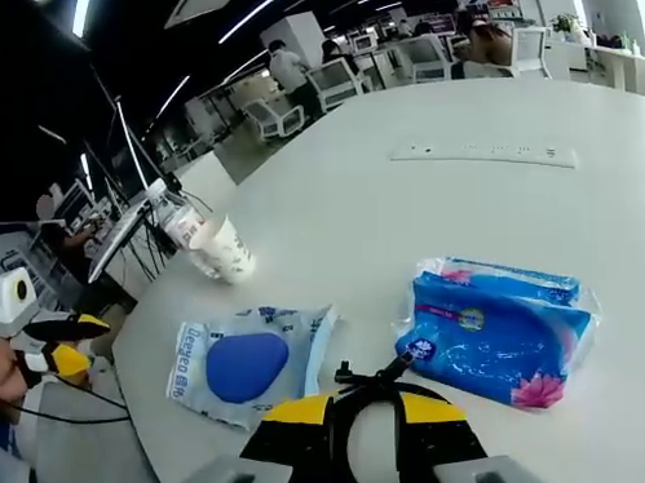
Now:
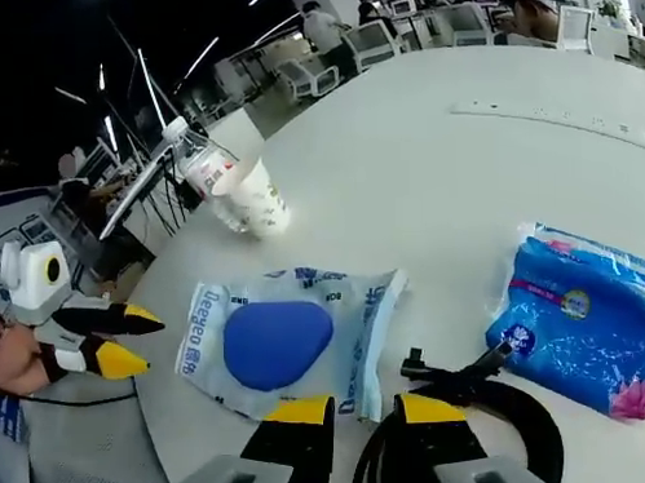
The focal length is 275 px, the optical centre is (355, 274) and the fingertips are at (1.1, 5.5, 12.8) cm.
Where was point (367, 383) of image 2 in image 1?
[307, 389]
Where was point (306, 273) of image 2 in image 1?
[267, 311]
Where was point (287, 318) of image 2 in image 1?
[253, 346]
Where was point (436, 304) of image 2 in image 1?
[363, 327]
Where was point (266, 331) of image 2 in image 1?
[238, 357]
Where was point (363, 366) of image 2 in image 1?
[305, 377]
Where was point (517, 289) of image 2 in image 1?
[421, 312]
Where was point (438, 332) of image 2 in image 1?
[363, 348]
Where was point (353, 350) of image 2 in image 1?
[303, 367]
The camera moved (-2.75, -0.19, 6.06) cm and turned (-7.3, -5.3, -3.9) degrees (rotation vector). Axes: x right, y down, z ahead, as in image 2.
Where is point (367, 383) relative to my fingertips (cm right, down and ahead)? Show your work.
Match in image 1: (307, 389)
Lens distortion: too large to triangulate
Depth: about 13.1 cm
Right of the camera: about 0.6 cm
Down from the camera: about 5.5 cm
Offset = (right, down, depth) - fingertips = (0.6, 5.5, 13.1) - (1.1, 5.5, 12.8) = (-0.5, 0.0, 0.3) cm
If I closed now, would that point be between the fingertips? yes
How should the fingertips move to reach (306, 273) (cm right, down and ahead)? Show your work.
Match in image 1: (267, 311)
Lens distortion: too large to triangulate
Depth: about 22.8 cm
Right of the camera = (x - centre x) * depth / focal length = (306 - 355) * 22.8 / 275 = -4.1 cm
Down from the camera = (y - centre y) * depth / focal length = (273 - 274) * 22.8 / 275 = -0.1 cm
Offset = (right, down, depth) - fingertips = (-4.1, -0.1, 22.8) - (1.1, 5.5, 12.8) = (-5.2, -5.6, 10.0) cm
If I closed now, would that point be between the fingertips? no
